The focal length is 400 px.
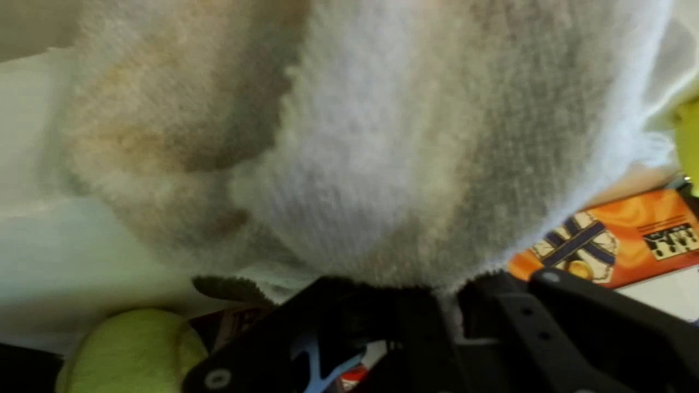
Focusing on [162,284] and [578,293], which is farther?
[162,284]

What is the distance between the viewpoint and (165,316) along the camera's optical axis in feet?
0.663

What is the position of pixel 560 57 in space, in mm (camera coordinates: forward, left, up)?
(92, -48, 32)

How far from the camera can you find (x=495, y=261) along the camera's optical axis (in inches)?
4.27

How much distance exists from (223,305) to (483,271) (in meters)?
0.169

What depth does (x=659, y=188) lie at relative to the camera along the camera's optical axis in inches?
10.50

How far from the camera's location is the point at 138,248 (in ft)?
0.491

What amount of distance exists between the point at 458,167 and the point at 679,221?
9.30 inches

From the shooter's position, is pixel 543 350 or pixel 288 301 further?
pixel 288 301

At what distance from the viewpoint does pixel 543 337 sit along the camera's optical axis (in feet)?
0.290

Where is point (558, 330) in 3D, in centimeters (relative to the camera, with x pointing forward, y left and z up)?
(9.1, -4.7, -3.0)

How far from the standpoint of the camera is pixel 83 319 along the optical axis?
0.198 metres

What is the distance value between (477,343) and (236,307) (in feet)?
0.566

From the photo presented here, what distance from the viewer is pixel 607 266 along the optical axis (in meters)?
0.242

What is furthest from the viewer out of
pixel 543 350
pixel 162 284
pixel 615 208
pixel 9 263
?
pixel 615 208

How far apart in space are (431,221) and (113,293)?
0.154m

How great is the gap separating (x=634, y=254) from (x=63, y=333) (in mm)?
326

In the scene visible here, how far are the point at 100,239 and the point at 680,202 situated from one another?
12.72 inches

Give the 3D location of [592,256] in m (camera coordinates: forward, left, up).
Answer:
(0.245, -0.146, -0.035)

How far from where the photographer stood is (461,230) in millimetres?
105

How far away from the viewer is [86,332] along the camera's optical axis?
8.48 inches

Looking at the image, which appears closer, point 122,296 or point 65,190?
point 65,190

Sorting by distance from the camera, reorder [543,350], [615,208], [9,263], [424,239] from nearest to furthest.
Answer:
[543,350]
[424,239]
[9,263]
[615,208]
